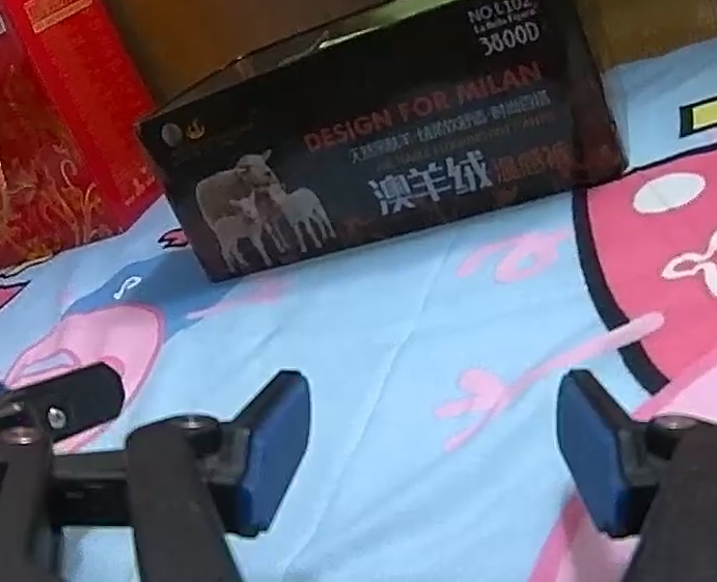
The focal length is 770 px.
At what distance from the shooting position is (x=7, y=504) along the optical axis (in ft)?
0.248

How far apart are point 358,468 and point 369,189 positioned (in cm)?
13.2

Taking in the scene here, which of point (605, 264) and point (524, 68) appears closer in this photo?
point (605, 264)

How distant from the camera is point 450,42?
0.245m

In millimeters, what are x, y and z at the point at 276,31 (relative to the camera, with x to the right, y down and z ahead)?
(-56, -169, 487)

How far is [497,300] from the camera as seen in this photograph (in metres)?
0.211

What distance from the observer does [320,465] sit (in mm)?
183

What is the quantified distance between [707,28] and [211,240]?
27.6cm

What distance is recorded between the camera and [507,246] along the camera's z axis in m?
0.239

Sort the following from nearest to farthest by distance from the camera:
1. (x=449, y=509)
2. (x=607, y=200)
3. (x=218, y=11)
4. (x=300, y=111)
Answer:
(x=449, y=509) → (x=607, y=200) → (x=300, y=111) → (x=218, y=11)

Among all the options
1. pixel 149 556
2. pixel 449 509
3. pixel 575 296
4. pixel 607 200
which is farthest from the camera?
pixel 607 200

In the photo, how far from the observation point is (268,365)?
0.797 feet

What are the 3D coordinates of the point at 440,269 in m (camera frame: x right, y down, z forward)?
(0.026, -0.007, 0.248)

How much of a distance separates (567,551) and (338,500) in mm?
60

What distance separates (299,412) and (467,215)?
0.531 ft

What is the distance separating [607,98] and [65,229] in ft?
1.374

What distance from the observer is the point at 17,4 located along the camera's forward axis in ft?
1.531

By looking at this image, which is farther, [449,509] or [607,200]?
[607,200]

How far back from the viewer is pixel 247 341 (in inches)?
10.41

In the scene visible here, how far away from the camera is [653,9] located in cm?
37.5

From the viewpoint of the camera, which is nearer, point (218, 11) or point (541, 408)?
point (541, 408)

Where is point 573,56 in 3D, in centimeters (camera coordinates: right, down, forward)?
(6.9, -7.5, 23.4)

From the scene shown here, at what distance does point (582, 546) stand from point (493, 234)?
0.472 feet
